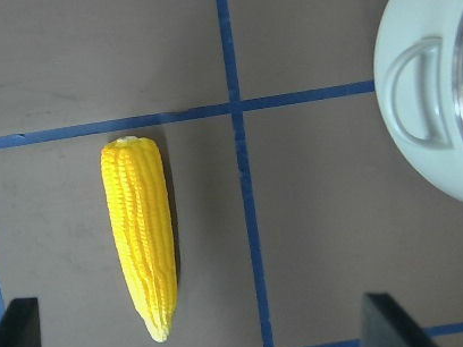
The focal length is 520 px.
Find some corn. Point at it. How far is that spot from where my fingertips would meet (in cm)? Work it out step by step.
Where the fingertips would meet: at (195, 308), depth ≈ 16.0 cm
Corn: at (133, 175), depth ≈ 41.9 cm
Forward = object depth − fingertip depth = 41.9 − 16.0 = 25.9 cm
Right of the fingertips ≈ -3.1 cm
Down from the fingertips ≈ -1.2 cm
Total distance = √(forward² + right² + down²) = √(25.9² + (-3.1)² + (-1.2)²) = 26.1 cm
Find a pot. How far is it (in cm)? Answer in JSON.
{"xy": [445, 39], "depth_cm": 32.7}
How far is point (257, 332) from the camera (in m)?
0.489
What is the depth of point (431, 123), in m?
0.343
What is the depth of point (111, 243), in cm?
47.7
